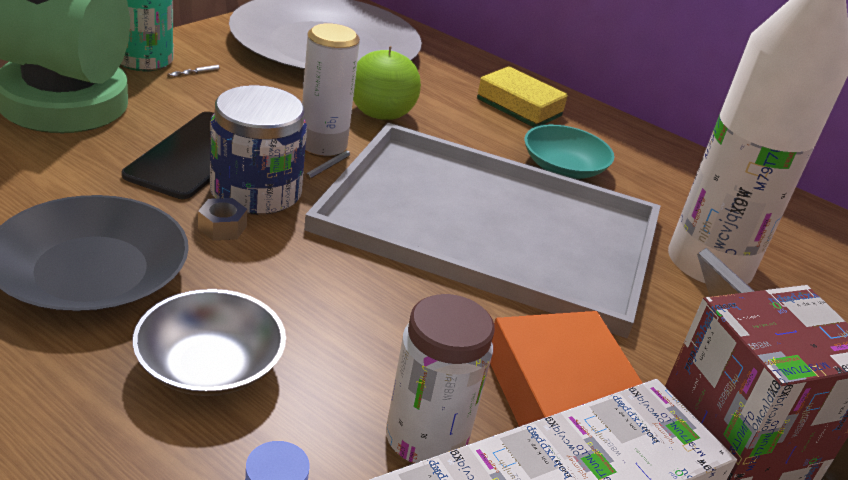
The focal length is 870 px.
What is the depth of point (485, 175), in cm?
96.0
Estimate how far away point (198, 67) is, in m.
1.073
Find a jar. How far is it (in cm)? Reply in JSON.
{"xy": [258, 148], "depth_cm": 79.0}
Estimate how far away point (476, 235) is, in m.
0.862
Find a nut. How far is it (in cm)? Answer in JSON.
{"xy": [222, 219], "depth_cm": 78.9}
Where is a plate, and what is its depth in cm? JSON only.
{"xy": [293, 20], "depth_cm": 122.4}
